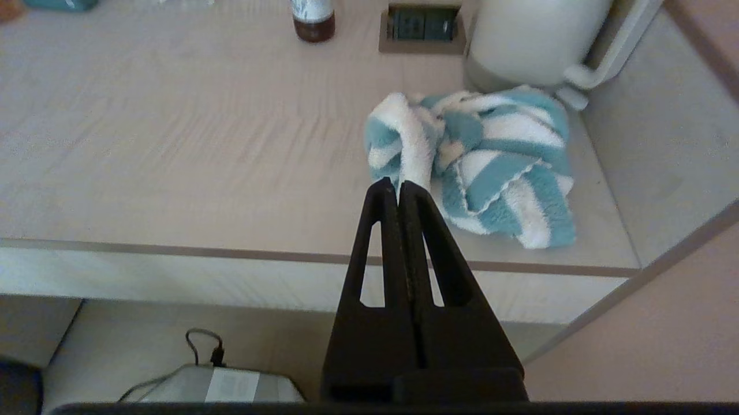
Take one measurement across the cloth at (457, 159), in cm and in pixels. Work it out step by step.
Actual size ≈ 20.4 cm
Opposite edges: (365, 151), (570, 171)
Size in the image = √((570 − 365)² + (171 − 151)²) = 206 px
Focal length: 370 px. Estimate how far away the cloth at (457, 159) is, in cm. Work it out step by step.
Depth = focal length × actual size / size in the image = 370 × 20.4 / 206 = 36.6 cm
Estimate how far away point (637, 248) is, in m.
0.368
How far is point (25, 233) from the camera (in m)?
0.392
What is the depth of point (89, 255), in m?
0.408
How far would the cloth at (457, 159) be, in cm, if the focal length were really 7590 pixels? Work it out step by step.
Depth = focal length × actual size / size in the image = 7590 × 20.4 / 206 = 751.6 cm
